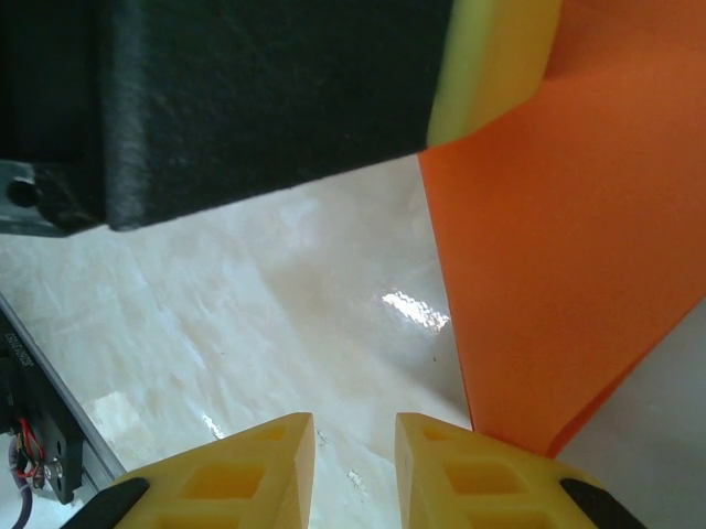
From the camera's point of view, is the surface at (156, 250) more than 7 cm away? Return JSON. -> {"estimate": true}
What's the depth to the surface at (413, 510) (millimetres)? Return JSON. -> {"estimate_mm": 70}
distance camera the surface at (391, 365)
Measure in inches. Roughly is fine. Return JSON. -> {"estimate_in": 4}
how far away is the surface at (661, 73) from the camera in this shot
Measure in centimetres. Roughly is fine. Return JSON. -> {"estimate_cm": 7}
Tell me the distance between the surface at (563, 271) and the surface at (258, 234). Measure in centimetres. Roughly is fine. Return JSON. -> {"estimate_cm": 9}
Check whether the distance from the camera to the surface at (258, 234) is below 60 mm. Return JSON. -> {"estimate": false}
